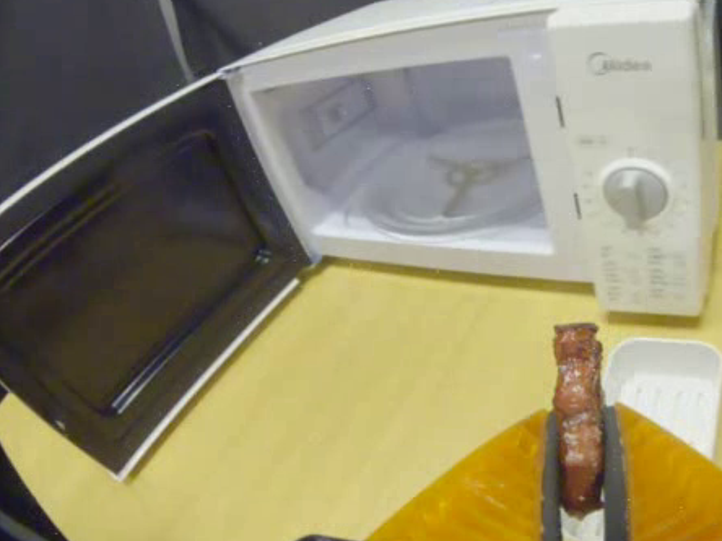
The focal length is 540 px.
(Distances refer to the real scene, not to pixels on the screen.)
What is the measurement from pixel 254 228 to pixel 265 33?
583 millimetres

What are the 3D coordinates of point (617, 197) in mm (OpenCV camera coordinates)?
(148, -48, 273)

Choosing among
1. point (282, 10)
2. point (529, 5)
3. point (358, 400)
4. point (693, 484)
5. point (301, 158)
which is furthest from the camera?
point (282, 10)

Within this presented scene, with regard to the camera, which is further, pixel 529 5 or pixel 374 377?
pixel 374 377

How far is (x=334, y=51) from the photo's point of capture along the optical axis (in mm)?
366

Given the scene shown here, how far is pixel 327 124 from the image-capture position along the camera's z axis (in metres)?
0.566

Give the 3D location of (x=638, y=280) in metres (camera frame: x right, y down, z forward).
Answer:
(0.184, 0.011, 0.314)

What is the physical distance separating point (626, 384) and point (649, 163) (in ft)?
0.530

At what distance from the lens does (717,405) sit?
0.238 metres

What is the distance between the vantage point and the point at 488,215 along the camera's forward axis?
1.526ft

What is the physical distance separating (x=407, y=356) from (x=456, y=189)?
208 millimetres

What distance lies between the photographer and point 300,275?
0.584 meters

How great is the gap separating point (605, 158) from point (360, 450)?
0.912ft

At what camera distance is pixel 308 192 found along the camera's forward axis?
0.550m

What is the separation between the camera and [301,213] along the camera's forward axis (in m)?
0.545

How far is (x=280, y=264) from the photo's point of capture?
1.787 ft

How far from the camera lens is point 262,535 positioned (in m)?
0.321

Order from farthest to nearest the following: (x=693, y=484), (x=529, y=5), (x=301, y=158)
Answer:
(x=301, y=158), (x=529, y=5), (x=693, y=484)

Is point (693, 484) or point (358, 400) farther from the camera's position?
point (358, 400)

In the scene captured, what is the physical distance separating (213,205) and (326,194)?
0.449 ft

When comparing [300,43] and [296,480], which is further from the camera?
[300,43]

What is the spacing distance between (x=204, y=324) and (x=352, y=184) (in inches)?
9.76

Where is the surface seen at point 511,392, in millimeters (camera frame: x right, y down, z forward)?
(100, 99, 347)
